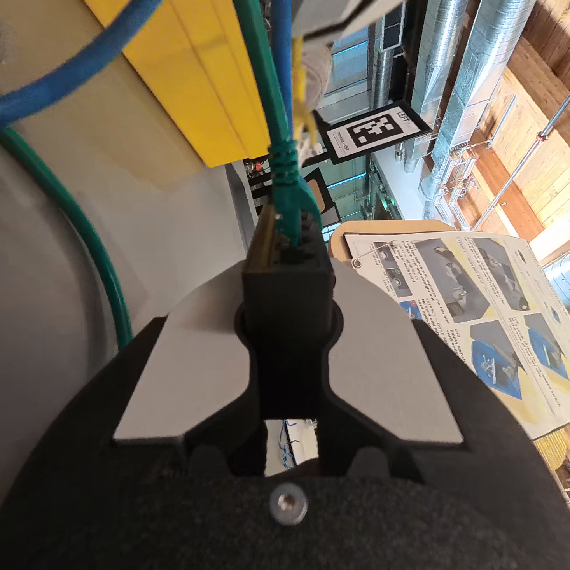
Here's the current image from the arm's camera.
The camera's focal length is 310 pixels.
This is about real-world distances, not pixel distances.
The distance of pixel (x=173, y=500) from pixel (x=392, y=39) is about 6.06 m.
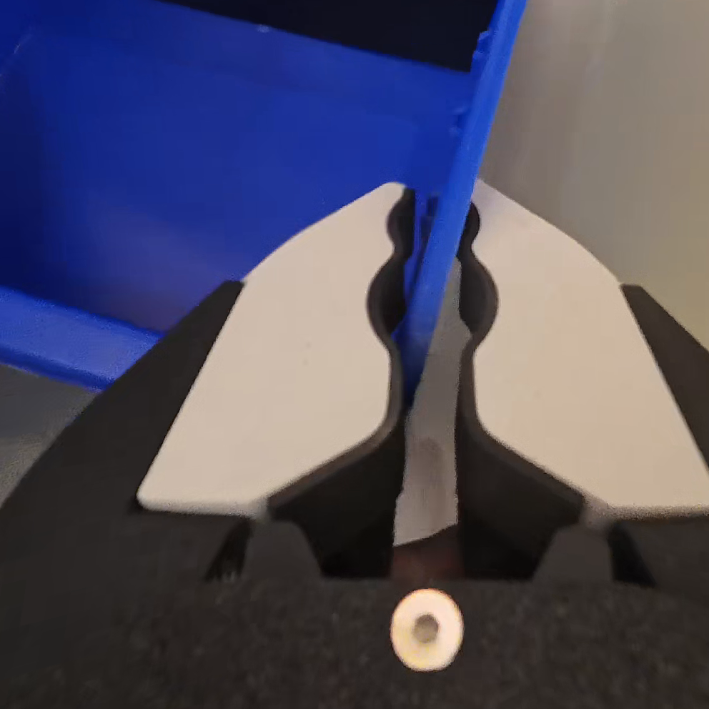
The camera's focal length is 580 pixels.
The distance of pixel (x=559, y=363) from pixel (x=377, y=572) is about 0.13 m.
